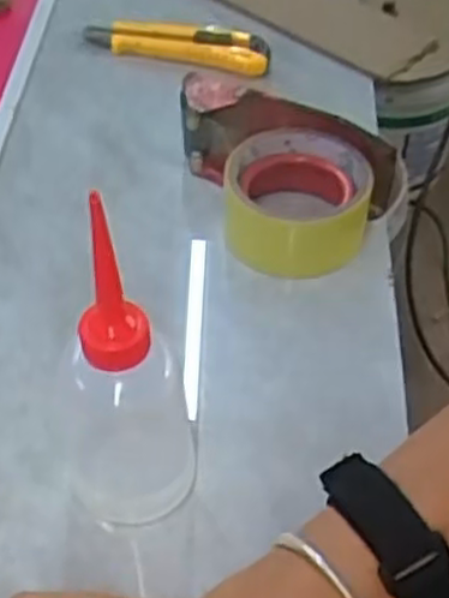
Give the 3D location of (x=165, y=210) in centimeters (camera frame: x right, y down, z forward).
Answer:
(-4.0, -5.9, 59.8)

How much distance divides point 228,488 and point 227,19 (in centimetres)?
46.9

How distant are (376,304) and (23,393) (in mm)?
219

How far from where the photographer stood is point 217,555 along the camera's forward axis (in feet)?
1.387

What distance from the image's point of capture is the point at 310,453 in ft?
1.541

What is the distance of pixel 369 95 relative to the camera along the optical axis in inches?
28.11

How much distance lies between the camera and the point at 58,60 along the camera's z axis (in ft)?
2.363

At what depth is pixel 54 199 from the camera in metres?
0.605

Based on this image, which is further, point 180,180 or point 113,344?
point 180,180

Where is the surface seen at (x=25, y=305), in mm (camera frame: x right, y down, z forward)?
(-122, 4, 536)

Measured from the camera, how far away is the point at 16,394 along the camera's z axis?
483 millimetres

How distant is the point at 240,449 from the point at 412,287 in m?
1.069

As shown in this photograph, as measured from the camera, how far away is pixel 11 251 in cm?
57.3

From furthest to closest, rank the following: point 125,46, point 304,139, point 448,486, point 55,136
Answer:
point 125,46 → point 55,136 → point 304,139 → point 448,486

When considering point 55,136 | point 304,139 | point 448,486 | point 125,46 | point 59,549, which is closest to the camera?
point 448,486

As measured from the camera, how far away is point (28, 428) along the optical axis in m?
0.468

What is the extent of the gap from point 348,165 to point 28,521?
298mm

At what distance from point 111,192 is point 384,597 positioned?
36.6 cm

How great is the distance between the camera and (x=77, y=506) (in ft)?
1.414

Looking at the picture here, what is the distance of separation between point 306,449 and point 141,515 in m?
0.099

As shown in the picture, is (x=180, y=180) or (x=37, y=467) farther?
(x=180, y=180)

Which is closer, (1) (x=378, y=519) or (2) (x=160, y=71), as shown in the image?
(1) (x=378, y=519)

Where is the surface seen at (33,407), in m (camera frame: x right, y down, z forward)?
(-0.105, 0.060, 0.477)
